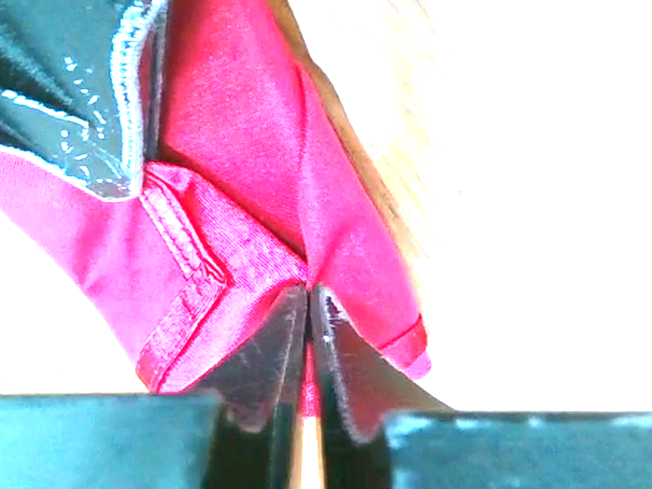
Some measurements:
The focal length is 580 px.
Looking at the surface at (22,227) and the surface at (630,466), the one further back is the surface at (22,227).
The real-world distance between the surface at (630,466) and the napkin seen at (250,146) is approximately 12.8 cm.
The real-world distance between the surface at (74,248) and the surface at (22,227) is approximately 1.7 cm.
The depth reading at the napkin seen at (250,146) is 14.9 cm.
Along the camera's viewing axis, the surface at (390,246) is 15.5 cm out.
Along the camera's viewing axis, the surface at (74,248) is 16.9 cm out.
